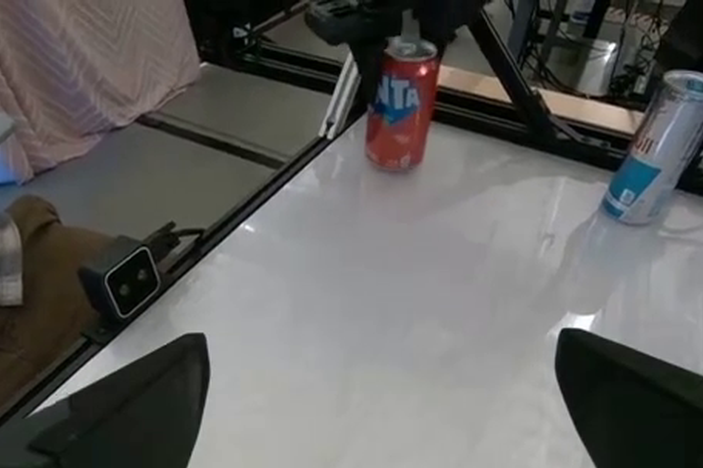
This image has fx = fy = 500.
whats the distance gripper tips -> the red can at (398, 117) About 45 cm
